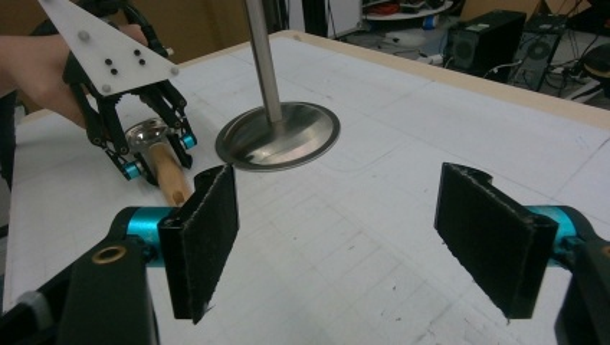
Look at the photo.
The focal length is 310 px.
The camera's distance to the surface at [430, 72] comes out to 453 mm.
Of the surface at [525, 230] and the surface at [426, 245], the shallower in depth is the surface at [525, 230].
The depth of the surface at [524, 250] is 67 mm.
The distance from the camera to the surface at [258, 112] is 406 mm.
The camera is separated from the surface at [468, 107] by 364 mm.
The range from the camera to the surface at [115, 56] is 227 mm.
